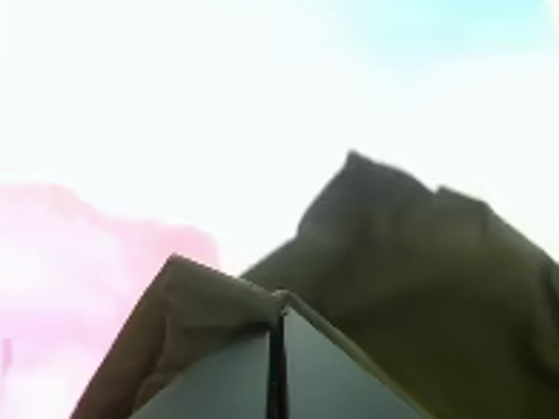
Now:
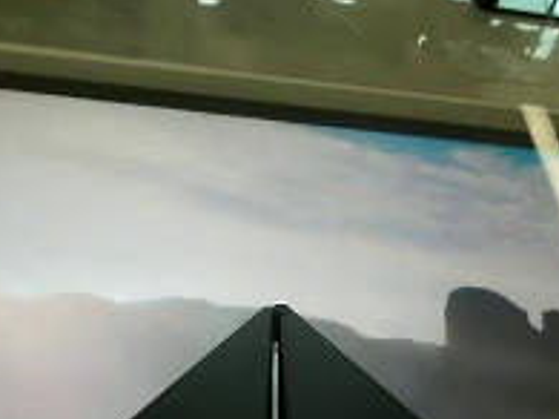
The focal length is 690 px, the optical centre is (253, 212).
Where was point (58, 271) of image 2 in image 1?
out of view
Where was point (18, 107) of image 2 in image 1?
out of view
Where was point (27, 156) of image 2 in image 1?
out of view
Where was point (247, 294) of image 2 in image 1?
[139, 206]
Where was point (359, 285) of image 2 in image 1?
[285, 183]
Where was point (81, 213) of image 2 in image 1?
out of view
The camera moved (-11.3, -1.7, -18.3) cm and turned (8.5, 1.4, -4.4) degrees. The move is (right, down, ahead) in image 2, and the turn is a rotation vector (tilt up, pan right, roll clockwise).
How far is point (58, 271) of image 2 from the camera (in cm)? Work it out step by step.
In image 1: out of view, so can't triangulate
Depth by eye ≈ 77.9 cm
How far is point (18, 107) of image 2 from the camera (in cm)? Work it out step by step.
In image 1: out of view, so can't triangulate
Depth by eye ≈ 97.9 cm
